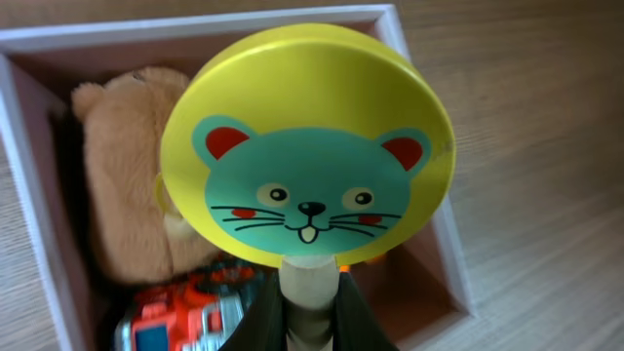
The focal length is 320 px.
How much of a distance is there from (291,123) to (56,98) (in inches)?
6.39

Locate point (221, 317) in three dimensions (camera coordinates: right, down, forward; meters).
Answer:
(-0.041, 0.063, 0.140)

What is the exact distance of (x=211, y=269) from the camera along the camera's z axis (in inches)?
6.57

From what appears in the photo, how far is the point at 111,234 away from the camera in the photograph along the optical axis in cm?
14.4

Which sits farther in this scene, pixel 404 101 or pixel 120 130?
pixel 120 130

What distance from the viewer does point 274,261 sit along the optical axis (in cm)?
9.0

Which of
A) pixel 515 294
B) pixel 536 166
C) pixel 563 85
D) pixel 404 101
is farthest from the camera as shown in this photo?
pixel 563 85

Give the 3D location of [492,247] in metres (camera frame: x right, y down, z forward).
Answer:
(0.182, 0.071, 0.318)

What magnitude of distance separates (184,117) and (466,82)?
1.098 ft

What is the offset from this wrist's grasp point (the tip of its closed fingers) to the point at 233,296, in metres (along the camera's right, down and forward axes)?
(-0.036, 0.022, 0.050)

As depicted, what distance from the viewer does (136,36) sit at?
0.476ft

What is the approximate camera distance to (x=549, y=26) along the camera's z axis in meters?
0.384

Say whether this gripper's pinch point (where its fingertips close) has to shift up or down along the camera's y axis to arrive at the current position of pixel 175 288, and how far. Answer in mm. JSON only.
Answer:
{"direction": "down", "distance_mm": 22}

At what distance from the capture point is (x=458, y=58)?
0.327 meters

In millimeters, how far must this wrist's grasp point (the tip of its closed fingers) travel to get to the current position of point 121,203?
101

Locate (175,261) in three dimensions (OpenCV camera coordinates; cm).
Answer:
(-6.8, 4.2, 15.4)

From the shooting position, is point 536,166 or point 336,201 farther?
point 536,166

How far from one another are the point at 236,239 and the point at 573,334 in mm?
434

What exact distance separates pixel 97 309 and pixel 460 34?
15.03 inches

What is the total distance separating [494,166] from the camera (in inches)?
12.99

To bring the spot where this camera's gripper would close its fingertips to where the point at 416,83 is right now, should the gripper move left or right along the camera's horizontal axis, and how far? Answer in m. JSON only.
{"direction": "right", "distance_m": 0.021}

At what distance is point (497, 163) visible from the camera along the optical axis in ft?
1.087

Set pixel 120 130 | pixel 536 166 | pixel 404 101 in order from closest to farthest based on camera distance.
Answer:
pixel 404 101 < pixel 120 130 < pixel 536 166

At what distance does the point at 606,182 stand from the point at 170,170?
1.684ft

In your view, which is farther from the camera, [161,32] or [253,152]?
[161,32]

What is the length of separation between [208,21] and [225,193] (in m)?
0.120

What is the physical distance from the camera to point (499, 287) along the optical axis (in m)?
0.316
